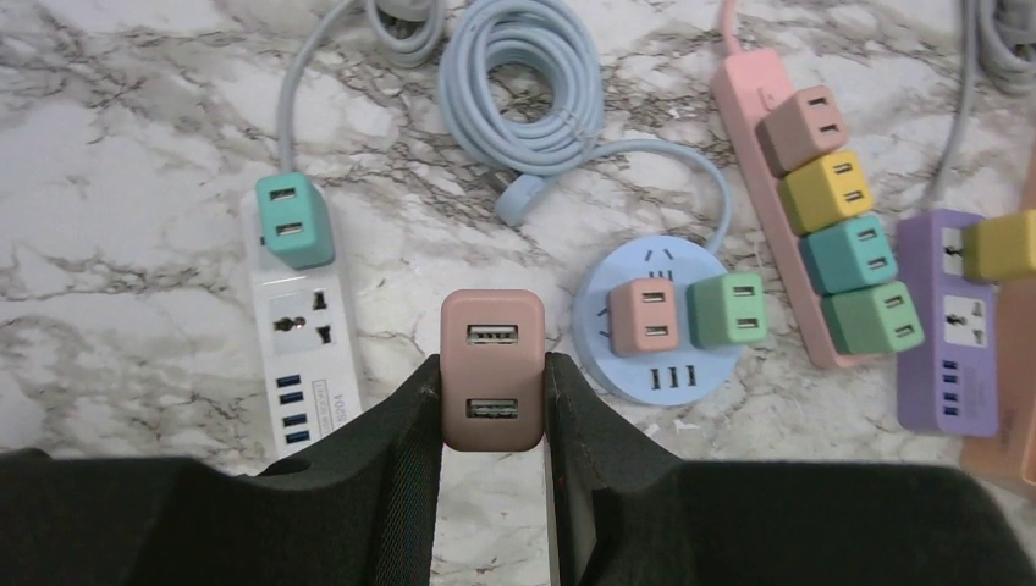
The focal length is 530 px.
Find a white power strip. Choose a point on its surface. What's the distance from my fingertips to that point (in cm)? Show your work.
Where the fingertips would meet: at (496, 365), depth ~ 14.9 cm
White power strip: at (299, 298), depth ~ 29.9 cm
Forward = object depth - fingertip depth = 29.9 - 14.9 = 15.0 cm
Right of the fingertips ~ -11.9 cm
Down from the fingertips ~ -1.9 cm
Distance = sqrt(forward**2 + right**2 + down**2) = sqrt(15.0**2 + (-11.9)**2 + (-1.9)**2) = 19.2 cm
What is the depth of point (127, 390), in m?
0.306
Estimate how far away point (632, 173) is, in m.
0.374
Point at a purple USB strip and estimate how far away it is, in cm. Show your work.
Location: (943, 369)
Edges: (947, 210), (947, 432)
Span in pixels = 432 - 210 = 222 px
Real span ~ 15.6 cm
Distance from the camera = focal length * real span / span in pixels = 530 * 15.6 / 222 = 37.2 cm
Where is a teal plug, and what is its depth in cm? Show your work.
Location: (292, 206)
Edges: (287, 173), (303, 268)
Span in pixels = sqrt((303 - 287)**2 + (268 - 173)**2) = 96 px
Real span ~ 4.9 cm
Distance from the camera = focal length * real span / span in pixels = 530 * 4.9 / 96 = 27.1 cm
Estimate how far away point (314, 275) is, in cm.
30.2
